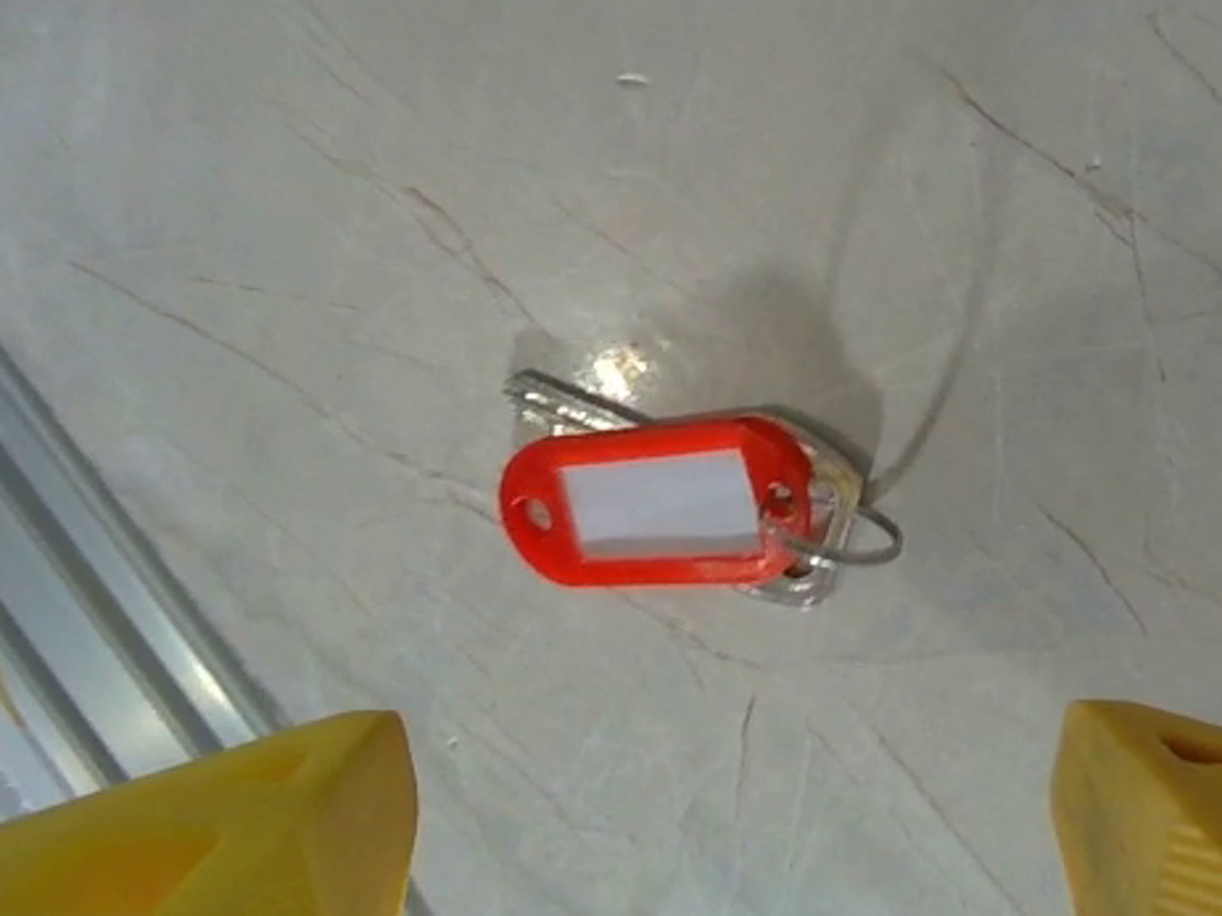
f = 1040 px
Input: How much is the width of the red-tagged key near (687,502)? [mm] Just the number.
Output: 22
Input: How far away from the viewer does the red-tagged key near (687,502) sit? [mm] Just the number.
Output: 141
